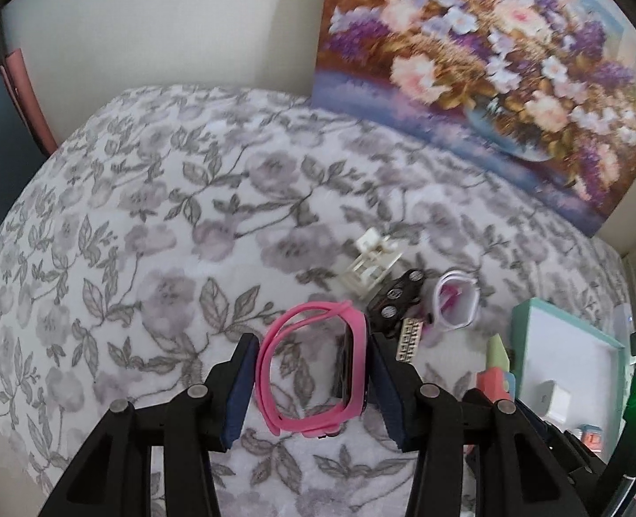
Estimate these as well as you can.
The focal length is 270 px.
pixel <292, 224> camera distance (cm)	27
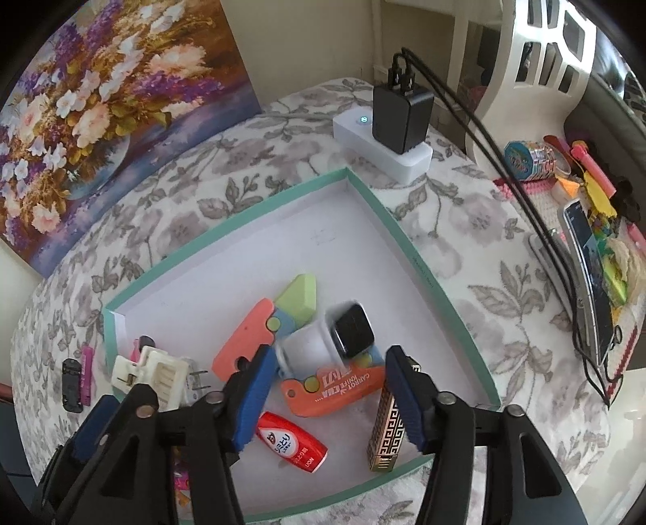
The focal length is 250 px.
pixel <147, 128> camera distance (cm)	24
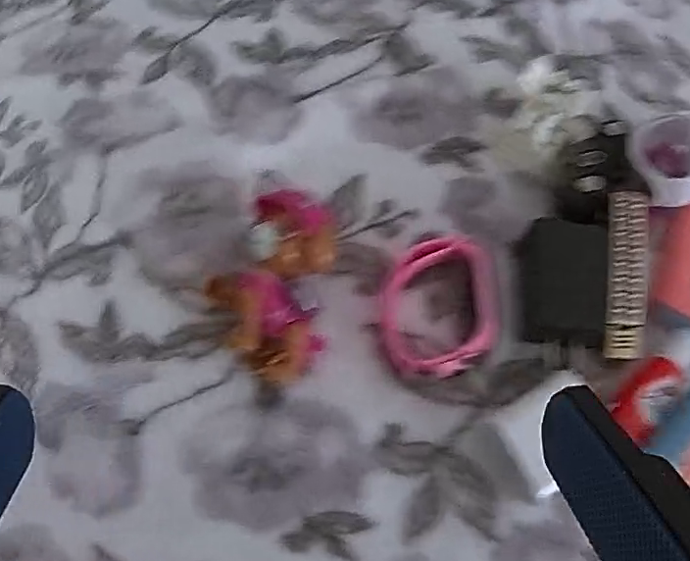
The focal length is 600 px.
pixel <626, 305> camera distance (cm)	26
